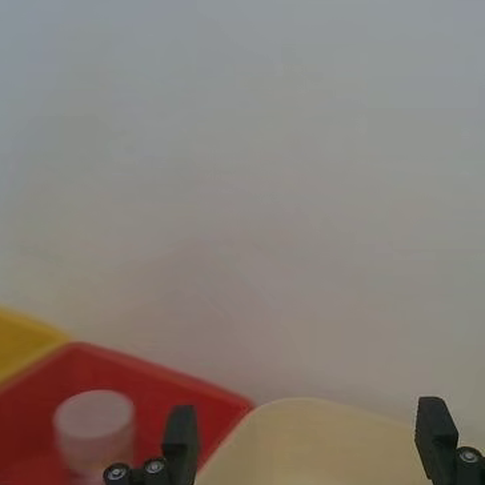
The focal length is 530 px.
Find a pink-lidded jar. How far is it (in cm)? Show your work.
Pixel: (93, 421)
Endpoints: (61, 455), (133, 455)
Size in the image = 133 − 61 = 72 px
Real size ≈ 4.7 cm
Distance from the camera = focal length × real size / size in the image = 530 × 4.7 / 72 = 34.6 cm
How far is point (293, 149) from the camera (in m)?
0.382
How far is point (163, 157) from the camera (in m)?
0.424
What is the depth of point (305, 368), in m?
0.455
